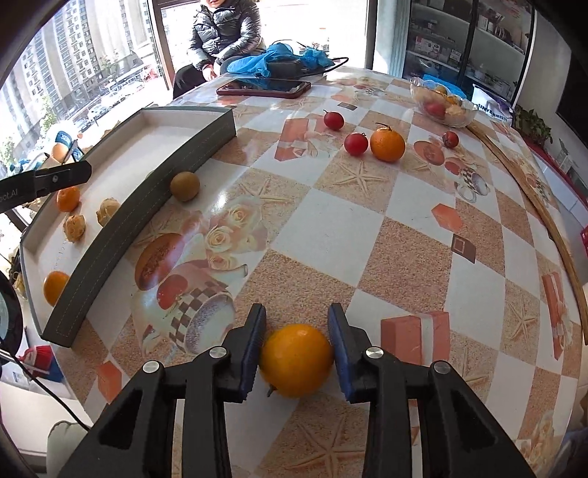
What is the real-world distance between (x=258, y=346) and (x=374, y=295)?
77 millimetres

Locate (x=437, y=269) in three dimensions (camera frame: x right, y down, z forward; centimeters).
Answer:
(10.1, 1.3, 14.1)

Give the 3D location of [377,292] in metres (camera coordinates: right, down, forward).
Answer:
(0.050, 0.026, 0.134)

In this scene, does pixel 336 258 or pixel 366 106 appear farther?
pixel 366 106

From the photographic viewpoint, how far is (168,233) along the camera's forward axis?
6.39 inches

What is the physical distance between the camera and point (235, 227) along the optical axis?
16.2cm

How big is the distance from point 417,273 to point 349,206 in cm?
7.2

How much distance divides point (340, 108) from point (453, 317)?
28.4 centimetres

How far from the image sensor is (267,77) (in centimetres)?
33.1

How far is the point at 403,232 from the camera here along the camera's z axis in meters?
0.16

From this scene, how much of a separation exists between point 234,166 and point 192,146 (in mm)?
46

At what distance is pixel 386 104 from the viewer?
284 mm

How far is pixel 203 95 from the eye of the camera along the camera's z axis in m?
0.32

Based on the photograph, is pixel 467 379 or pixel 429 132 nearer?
pixel 467 379

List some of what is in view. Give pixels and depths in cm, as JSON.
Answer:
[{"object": "red cherry tomato", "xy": [355, 143], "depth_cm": 19.2}, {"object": "phone", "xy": [264, 88], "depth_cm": 30.2}, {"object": "yellow-orange fruit", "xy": [296, 359], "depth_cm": 8.7}]

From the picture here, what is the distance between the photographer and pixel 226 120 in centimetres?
20.3

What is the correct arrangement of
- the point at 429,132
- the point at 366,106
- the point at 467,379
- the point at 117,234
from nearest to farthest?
the point at 467,379, the point at 117,234, the point at 429,132, the point at 366,106

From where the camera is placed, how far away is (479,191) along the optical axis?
183 mm
